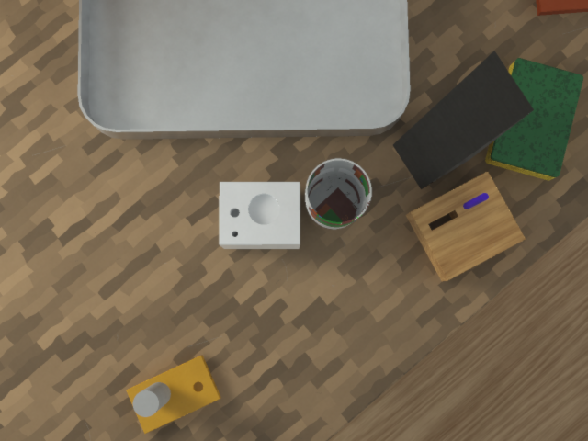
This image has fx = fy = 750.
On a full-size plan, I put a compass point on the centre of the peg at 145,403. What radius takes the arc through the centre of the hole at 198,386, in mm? Approximately 38mm.
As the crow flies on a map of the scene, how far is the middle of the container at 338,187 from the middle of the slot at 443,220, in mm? Approximately 105mm.
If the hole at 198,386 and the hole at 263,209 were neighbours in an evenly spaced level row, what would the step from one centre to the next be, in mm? Approximately 177mm.
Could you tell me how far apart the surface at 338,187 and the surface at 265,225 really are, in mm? Approximately 100mm.
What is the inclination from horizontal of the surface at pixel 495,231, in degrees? Approximately 0°.
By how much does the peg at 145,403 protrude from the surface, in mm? Approximately 66mm.
